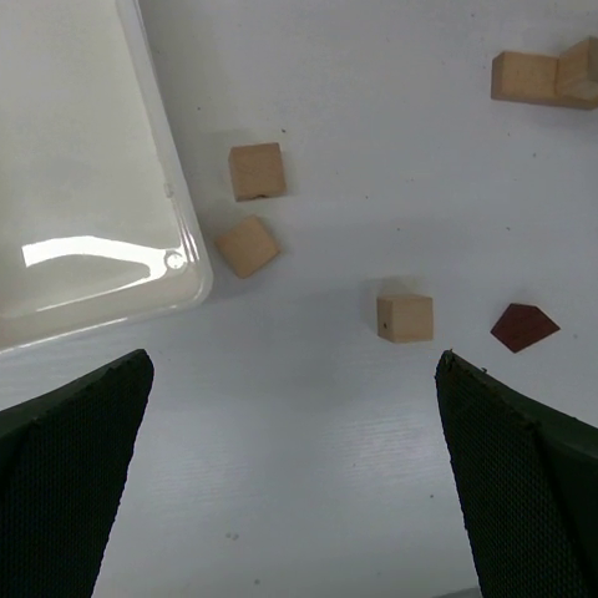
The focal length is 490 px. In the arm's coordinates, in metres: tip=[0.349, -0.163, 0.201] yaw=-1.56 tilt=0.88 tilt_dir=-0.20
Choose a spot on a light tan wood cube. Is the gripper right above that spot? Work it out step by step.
Light tan wood cube: at (256, 165)
Going straight down, the gripper lands at: (233, 319)
Error right in the picture ~ 0.011 m
Error up in the picture ~ 0.097 m
Picture right, in the arm's axes = (cos(yaw), sin(yaw)) = (cos(-1.56), sin(-1.56)) = (0.011, -1.000)
Picture up, in the arm's axes = (-sin(yaw), cos(yaw)) = (1.000, 0.011)
Move = error right * picture right + error up * picture up = 0.011 * (0.011, -1.000) + 0.097 * (1.000, 0.011) = (0.097, -0.010) m
New position = tip + move = (0.349, -0.163) + (0.097, -0.010) = (0.446, -0.173) m
Distance to move = sqrt(0.097**2 + (-0.010)**2) = 0.098 m
Lined up (within 0.02 m)? 0.098 >= 0.02, so no
